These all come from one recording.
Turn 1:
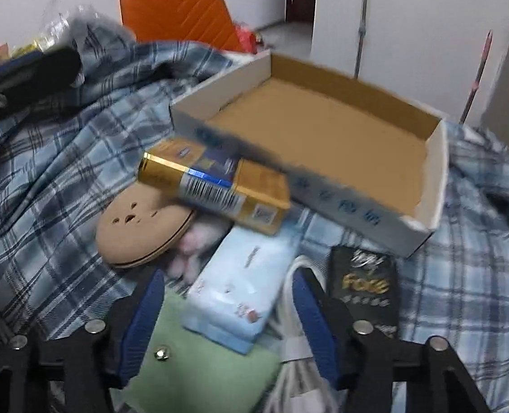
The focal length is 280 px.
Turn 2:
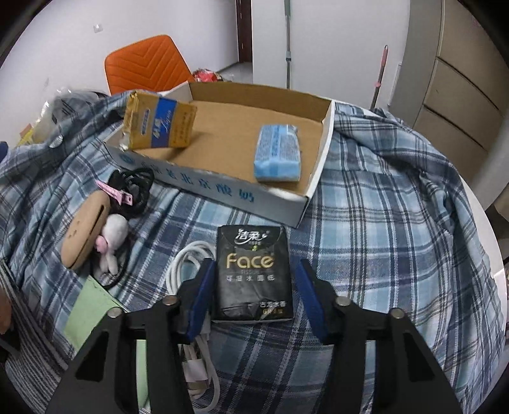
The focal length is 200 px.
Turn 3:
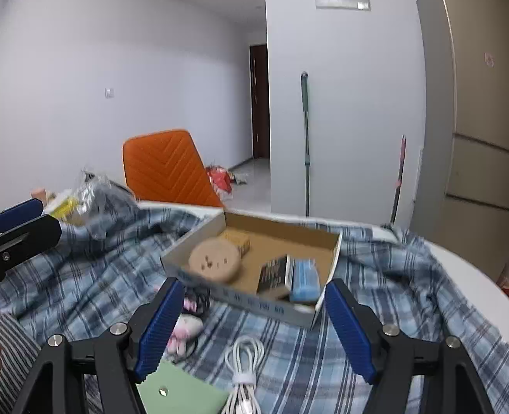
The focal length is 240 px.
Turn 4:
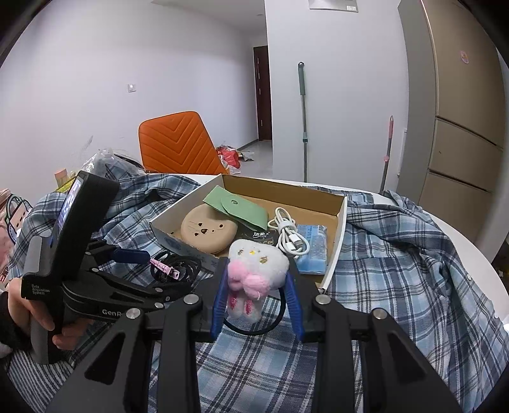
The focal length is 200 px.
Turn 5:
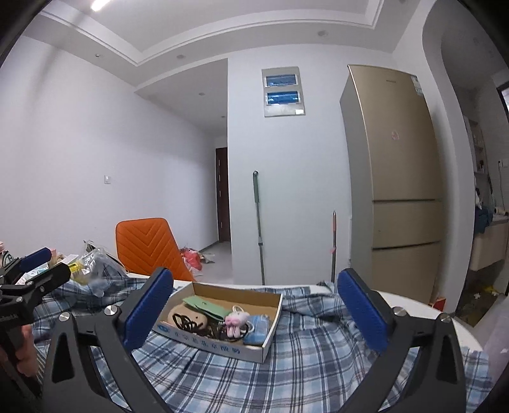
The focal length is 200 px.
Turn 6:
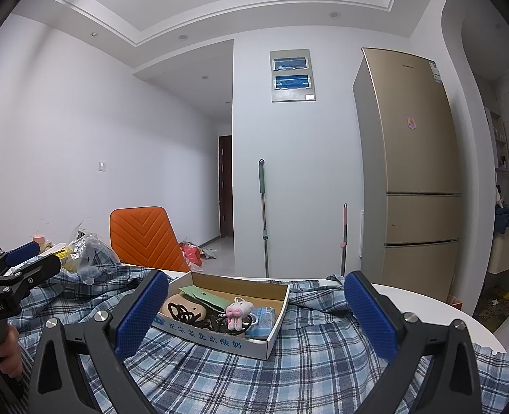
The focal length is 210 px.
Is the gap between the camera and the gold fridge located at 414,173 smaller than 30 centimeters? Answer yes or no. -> no
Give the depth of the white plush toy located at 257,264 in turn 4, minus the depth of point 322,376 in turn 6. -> -8.4 centimeters
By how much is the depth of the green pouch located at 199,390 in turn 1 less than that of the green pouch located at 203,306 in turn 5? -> 24.1 centimeters
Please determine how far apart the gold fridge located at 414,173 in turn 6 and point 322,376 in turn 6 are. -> roughly 99.8 centimeters
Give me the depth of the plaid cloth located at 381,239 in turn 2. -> roughly 14.6 centimeters
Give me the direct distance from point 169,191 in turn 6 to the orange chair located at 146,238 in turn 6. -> roughly 194.1 centimeters
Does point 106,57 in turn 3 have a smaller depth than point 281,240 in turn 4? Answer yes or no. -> no
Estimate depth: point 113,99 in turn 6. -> roughly 160.5 centimeters
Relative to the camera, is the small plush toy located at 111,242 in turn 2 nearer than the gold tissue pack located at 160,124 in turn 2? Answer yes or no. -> yes
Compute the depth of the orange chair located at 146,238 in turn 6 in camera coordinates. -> roughly 96.9 centimeters
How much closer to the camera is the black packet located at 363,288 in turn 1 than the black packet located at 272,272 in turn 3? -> 17.0 centimeters
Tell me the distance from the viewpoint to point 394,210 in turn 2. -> roughly 16.4 centimeters
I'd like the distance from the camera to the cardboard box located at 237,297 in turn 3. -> roughly 28.7 centimeters
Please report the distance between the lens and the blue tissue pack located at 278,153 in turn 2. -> roughly 16.9 centimeters
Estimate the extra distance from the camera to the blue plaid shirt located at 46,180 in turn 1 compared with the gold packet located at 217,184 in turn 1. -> roughly 7.0 centimeters
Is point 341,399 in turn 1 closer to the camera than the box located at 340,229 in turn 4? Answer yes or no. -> yes
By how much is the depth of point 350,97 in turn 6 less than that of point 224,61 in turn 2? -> 138.8 centimeters
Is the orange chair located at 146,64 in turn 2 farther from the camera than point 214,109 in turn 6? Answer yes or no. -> no
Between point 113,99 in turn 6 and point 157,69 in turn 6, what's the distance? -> roughly 63.2 centimeters
